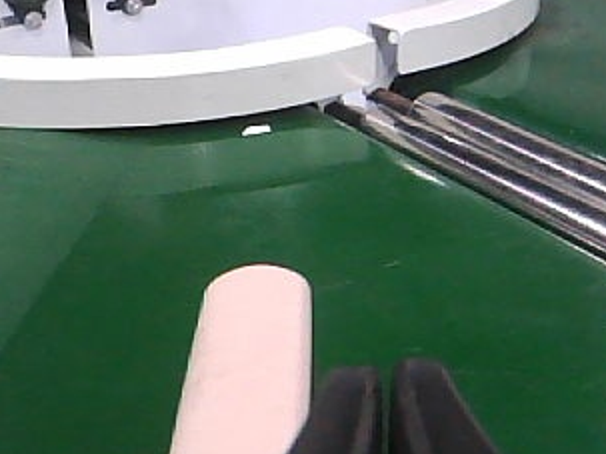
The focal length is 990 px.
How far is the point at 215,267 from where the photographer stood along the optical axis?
0.474 m

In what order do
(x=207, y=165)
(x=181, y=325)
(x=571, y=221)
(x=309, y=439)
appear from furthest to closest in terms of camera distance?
(x=207, y=165), (x=571, y=221), (x=181, y=325), (x=309, y=439)

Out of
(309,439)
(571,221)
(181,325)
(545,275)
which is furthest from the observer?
(571,221)

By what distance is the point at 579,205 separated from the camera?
52.3cm

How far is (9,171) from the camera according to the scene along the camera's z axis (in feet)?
1.864

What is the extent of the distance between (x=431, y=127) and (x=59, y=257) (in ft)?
0.832

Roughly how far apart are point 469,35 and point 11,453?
0.462 metres

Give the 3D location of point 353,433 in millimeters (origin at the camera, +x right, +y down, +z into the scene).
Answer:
(5, 21, 102)

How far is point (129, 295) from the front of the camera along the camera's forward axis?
454 mm

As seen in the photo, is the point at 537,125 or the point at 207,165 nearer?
the point at 207,165

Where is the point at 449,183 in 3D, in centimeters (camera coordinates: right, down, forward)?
(8.2, -2.5, 55.1)

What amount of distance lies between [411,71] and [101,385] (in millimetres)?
365

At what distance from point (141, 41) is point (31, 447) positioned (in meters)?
0.831

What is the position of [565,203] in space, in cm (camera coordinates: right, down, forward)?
(14.1, -1.3, 52.6)

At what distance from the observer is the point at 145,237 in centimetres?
50.0

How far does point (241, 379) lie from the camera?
30.1cm

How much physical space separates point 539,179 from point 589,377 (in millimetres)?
185

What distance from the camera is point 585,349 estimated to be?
40.9cm

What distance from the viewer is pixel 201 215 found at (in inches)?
20.49

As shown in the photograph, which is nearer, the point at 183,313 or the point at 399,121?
the point at 183,313

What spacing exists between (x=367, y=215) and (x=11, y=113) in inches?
9.16

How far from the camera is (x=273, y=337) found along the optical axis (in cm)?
31.9

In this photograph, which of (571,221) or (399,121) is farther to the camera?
(399,121)
